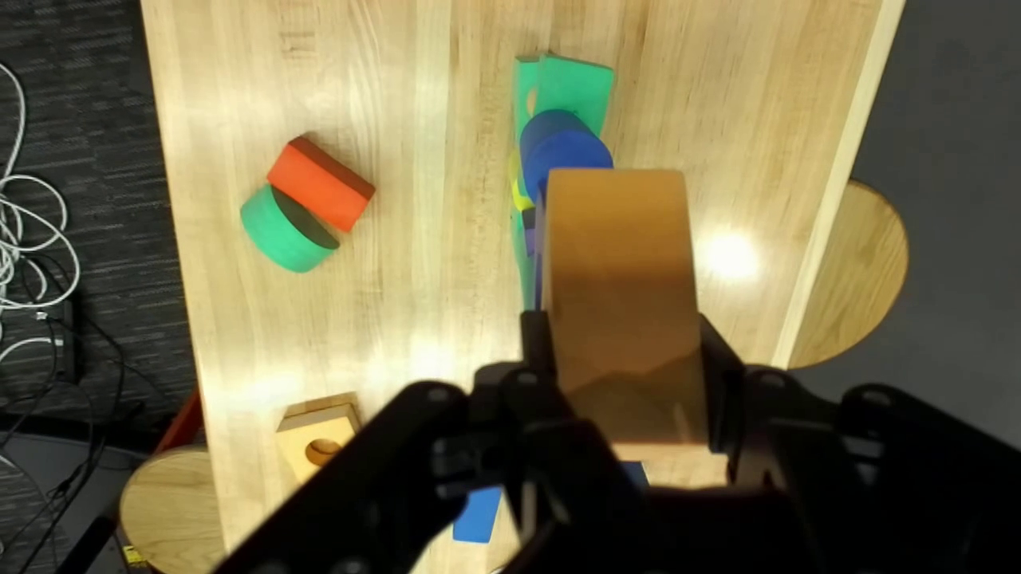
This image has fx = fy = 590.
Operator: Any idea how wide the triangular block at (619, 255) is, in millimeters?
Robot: Best guess: 39 mm.
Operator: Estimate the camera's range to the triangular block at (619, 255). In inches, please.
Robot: Maybe 6 in.
